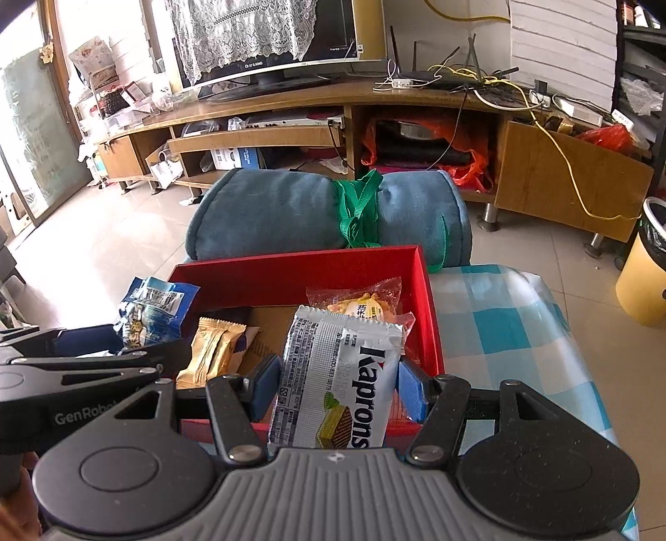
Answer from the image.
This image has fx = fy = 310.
- the gold packet located at (x=212, y=353) camera depth: 10.2 inches.
- depth diff the surface at (x=235, y=287) - the silver wafer packet located at (x=337, y=383): 8.5 inches.
- the red box located at (x=431, y=316) or the surface at (x=374, y=366) in front: The surface at (x=374, y=366).
- the surface at (x=144, y=310) depth: 6.7 inches.
- the surface at (x=431, y=98) distance from lens: 24.2 inches.
- the surface at (x=395, y=178) depth: 17.0 inches.
- distance camera to the surface at (x=423, y=185): 15.6 inches.
- the surface at (x=97, y=114) observed depth: 48.7 inches.
